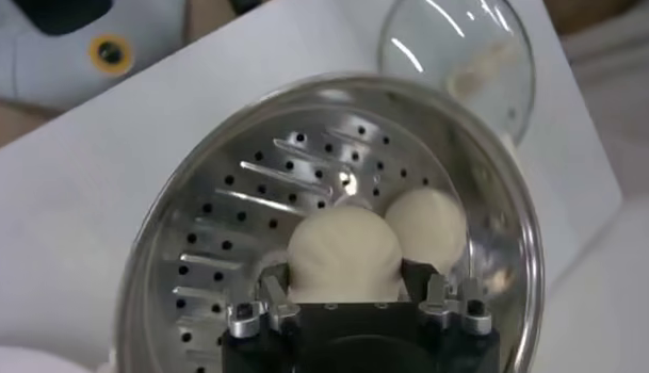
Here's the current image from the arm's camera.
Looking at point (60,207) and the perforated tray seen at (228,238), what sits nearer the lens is the perforated tray seen at (228,238).
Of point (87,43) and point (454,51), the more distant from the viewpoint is point (87,43).
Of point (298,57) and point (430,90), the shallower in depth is point (430,90).
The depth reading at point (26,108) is 84.5 centimetres.
